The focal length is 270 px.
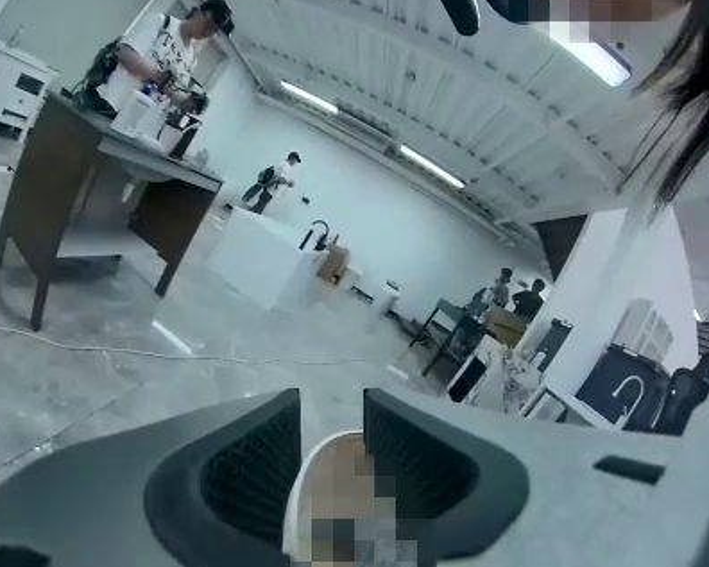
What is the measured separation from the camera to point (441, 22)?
1.65 metres

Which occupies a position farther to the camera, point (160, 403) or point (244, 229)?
point (244, 229)

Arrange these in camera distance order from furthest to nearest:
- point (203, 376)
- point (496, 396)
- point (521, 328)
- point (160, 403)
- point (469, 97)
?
1. point (521, 328)
2. point (469, 97)
3. point (496, 396)
4. point (203, 376)
5. point (160, 403)

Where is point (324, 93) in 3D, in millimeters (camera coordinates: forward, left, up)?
(3713, 427, 3057)

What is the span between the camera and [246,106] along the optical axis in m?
4.25

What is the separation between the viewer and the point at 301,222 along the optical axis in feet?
15.93

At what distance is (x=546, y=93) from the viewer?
70.59 inches

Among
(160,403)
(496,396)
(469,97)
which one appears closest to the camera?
(160,403)

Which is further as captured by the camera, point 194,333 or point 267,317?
point 267,317

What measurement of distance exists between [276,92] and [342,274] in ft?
12.11

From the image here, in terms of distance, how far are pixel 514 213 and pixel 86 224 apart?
507.3cm

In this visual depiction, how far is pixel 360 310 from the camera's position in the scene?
4110 mm

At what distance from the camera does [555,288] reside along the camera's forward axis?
260.8 centimetres

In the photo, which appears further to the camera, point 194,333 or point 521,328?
point 521,328

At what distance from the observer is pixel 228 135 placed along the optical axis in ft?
14.00

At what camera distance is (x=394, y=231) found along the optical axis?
15.757ft

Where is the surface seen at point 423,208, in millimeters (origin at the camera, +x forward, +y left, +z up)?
(4723, -1263, 1346)

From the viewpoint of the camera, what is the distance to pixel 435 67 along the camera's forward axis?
226.7cm

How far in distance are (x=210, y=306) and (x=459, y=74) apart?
9.133ft

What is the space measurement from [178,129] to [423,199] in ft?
14.65

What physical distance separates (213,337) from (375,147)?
170.26 inches

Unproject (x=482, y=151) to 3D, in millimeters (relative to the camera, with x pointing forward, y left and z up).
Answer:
(3319, -1804, 1788)

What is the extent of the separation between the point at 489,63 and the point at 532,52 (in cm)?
45.2
